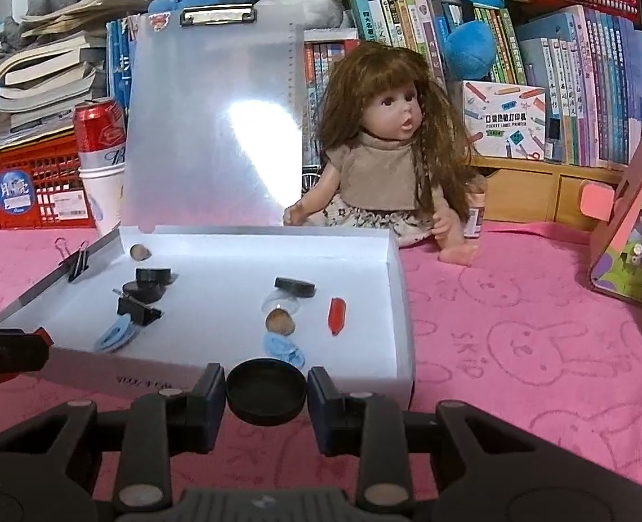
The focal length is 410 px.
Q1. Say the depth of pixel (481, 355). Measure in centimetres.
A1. 28.6 cm

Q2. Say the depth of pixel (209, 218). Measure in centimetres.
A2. 49.5 cm

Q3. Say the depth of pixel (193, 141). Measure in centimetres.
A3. 49.3 cm

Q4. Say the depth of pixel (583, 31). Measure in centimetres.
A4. 44.0 cm

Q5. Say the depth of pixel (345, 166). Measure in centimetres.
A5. 47.2 cm

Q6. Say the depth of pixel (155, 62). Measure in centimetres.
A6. 48.4 cm

